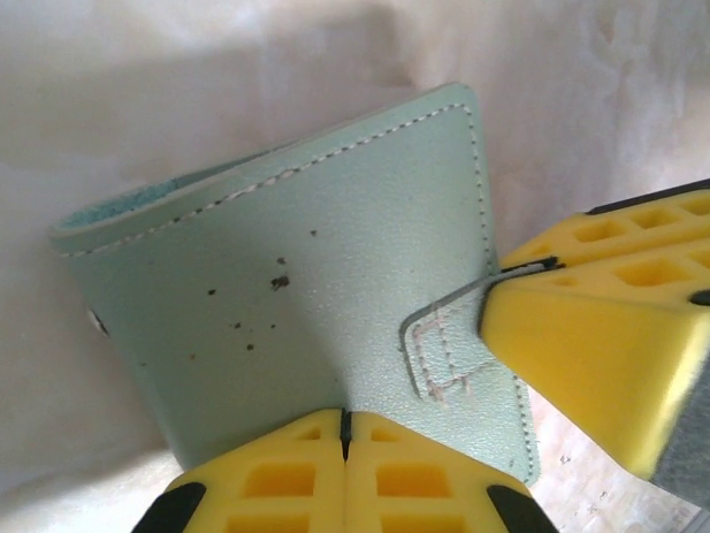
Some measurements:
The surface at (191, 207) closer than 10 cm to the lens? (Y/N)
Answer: Y
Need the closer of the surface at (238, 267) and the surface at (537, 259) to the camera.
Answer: Going with the surface at (238, 267).
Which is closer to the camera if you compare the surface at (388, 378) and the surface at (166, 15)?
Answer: The surface at (166, 15) is closer to the camera.
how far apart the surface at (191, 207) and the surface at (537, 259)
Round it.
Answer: Somewhere around 8 cm.
